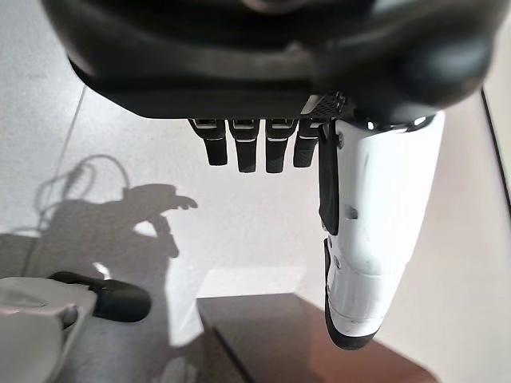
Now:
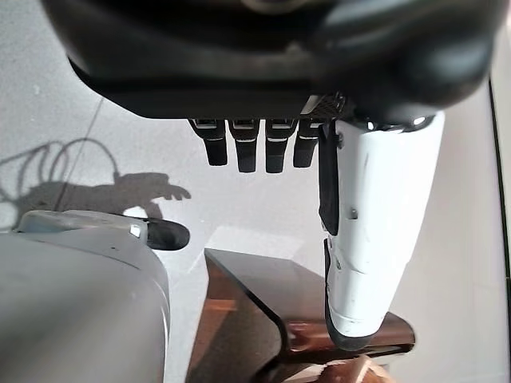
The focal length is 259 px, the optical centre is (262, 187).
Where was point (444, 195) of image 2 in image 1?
[448, 192]
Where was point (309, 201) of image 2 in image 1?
[306, 224]
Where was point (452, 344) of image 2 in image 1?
[480, 350]
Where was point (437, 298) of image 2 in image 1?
[458, 304]
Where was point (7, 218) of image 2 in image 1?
out of view
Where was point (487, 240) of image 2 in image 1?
[499, 232]
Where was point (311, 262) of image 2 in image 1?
[316, 293]
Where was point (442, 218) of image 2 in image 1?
[450, 217]
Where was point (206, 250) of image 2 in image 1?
[198, 300]
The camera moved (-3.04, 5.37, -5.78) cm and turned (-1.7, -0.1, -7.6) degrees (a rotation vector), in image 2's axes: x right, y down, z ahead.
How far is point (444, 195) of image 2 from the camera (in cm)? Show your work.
Match in image 1: (448, 192)
Lens distortion: small
Without the rotation = (448, 192) rotated by (1.7, 0.1, 7.6) degrees = (447, 209)
Parallax in y = 209 − 195 = 14 px
Pixels from centre = 209 − 187 = 22 px
Depth = (focal length × move down − pixels from centre × move ahead) ÷ parallax = (259 × 5.37 − 22 × (-5.78)) ÷ 14 = (1390.83 − (-127.16)) ÷ 14 = 1517.99 ÷ 14 = 108.4 cm
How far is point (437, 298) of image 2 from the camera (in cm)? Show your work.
Match in image 1: (458, 304)
Lens distortion: small
Without the rotation = (458, 304) rotated by (1.7, 0.1, 7.6) degrees = (439, 319)
Parallax in y = 319 − 298 = 21 px
Pixels from centre = 319 − 187 = 132 px
Depth = (focal length × move down − pixels from centre × move ahead) ÷ parallax = (259 × 5.37 − 132 × (-5.78)) ÷ 21 = (1390.83 − (-762.96)) ÷ 21 = 2153.79 ÷ 21 = 102.6 cm
